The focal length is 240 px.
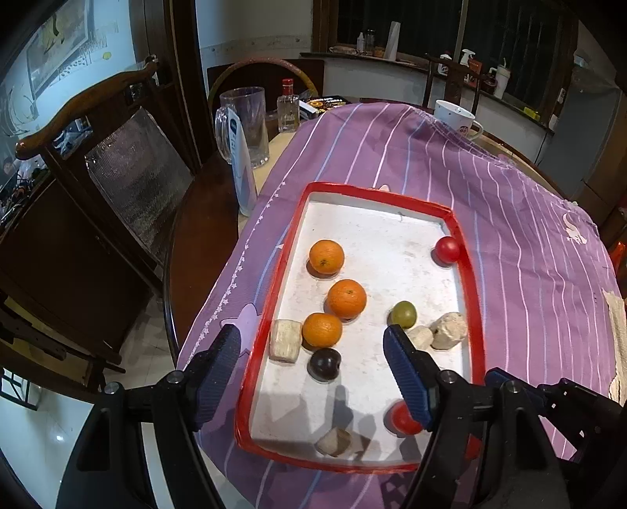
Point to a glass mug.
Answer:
(245, 125)

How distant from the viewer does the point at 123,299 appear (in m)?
0.87

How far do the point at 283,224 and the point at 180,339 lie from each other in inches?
7.34

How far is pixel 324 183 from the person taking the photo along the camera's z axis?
29.5 cm

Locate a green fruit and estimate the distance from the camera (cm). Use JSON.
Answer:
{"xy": [403, 313], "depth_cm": 20.4}

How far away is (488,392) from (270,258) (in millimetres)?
244

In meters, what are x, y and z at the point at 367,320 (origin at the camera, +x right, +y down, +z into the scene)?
(0.053, 0.055, 0.222)

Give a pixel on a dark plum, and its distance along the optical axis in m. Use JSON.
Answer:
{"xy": [324, 363], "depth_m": 0.179}

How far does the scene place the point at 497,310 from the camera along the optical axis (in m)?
0.23

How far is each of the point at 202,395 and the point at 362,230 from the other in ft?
0.85

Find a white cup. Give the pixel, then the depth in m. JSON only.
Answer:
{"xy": [455, 116], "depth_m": 0.384}

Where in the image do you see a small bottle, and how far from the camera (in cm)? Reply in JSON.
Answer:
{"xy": [288, 108], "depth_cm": 47.3}

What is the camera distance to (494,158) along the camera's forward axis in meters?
0.45

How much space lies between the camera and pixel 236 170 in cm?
28.2

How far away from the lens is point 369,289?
241 millimetres

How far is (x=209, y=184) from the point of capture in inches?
15.68

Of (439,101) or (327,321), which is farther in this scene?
(439,101)

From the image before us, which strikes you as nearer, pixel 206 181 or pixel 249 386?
pixel 249 386

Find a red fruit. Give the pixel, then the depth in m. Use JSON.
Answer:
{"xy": [448, 249], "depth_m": 0.246}

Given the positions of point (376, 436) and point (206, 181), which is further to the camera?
point (206, 181)

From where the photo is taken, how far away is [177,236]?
0.32 meters

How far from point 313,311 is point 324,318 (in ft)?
0.12

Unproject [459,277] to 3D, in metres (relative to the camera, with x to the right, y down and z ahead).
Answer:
(0.172, 0.016, 0.244)
